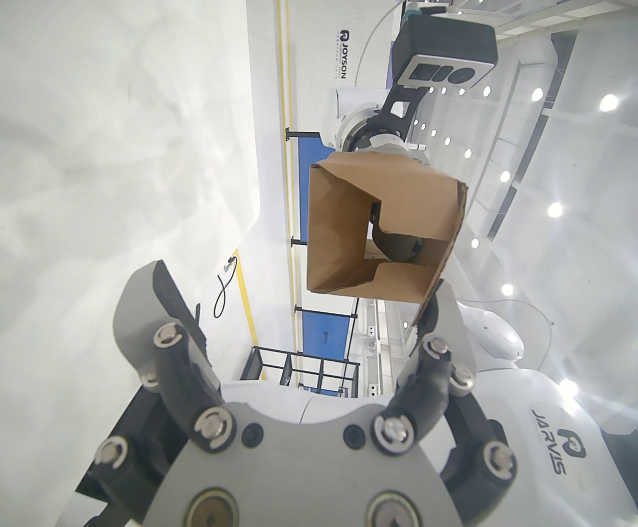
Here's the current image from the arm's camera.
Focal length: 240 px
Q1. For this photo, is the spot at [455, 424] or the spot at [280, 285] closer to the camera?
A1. spot at [455, 424]

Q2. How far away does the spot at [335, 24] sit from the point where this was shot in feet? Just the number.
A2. 6.9

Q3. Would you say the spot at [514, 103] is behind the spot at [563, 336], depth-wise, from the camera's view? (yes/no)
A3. Yes.

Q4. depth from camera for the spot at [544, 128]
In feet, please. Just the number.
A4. 10.9

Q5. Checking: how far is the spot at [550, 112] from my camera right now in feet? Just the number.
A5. 10.4

